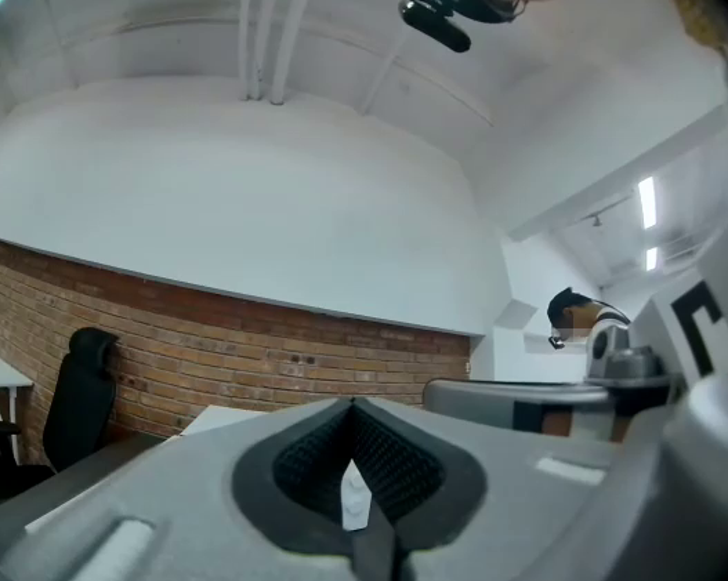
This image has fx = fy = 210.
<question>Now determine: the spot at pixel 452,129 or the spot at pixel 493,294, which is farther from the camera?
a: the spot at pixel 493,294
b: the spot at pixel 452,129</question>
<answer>b</answer>
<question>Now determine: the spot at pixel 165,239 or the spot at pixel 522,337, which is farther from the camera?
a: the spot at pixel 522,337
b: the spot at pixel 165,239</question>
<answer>a</answer>
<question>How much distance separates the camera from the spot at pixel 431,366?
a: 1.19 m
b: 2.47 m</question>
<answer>a</answer>
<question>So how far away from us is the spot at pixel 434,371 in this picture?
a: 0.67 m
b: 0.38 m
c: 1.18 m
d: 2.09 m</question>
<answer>c</answer>
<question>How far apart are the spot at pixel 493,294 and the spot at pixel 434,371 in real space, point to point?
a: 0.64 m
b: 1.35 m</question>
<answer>a</answer>
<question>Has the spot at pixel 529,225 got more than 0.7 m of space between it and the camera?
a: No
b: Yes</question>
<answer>b</answer>
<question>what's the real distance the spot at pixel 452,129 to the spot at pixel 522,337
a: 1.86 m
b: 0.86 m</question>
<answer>a</answer>
